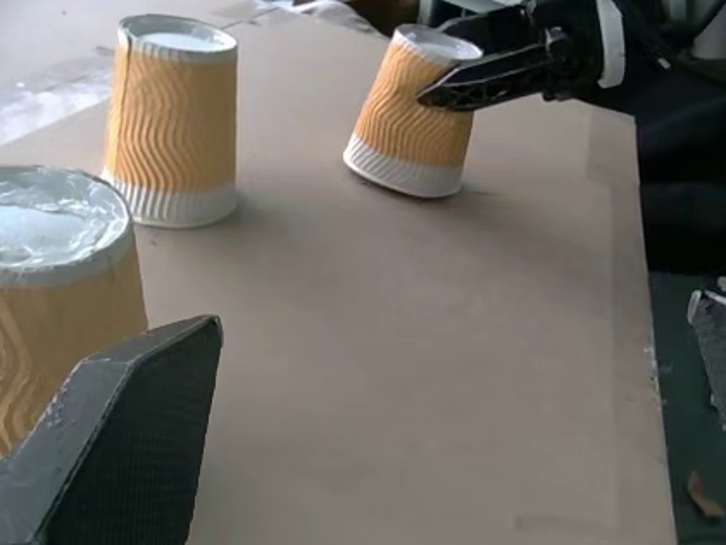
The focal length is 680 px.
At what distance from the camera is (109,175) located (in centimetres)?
32.9

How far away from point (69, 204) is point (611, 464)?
0.691 ft

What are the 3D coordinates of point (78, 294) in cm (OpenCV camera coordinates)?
(-6.9, 0.5, 16.9)

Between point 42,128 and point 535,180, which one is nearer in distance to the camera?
point 42,128

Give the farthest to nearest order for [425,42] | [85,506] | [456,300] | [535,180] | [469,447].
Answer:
1. [535,180]
2. [425,42]
3. [456,300]
4. [469,447]
5. [85,506]

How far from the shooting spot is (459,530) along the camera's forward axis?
8.57 inches

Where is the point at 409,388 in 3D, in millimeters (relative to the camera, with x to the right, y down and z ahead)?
(19, 47, 272)

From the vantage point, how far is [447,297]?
33.2 cm

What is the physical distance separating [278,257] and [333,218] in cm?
5.6

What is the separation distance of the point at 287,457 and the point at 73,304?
0.093 metres

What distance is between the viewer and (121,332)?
185mm

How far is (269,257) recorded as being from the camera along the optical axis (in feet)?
1.075

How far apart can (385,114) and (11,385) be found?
0.274 meters

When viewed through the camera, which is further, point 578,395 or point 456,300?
point 456,300

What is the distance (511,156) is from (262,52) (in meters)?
0.227

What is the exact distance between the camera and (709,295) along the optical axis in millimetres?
99

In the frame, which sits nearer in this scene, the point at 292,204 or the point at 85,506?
the point at 85,506

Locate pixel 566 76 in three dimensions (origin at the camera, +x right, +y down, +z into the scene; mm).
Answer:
(107, -103, 354)

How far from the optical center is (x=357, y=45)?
0.651 m

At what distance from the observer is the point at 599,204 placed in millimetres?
461

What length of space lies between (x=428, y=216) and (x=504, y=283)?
0.069 m

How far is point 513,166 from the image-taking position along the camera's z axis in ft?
1.592

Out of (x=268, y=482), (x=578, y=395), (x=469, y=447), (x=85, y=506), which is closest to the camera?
(x=85, y=506)
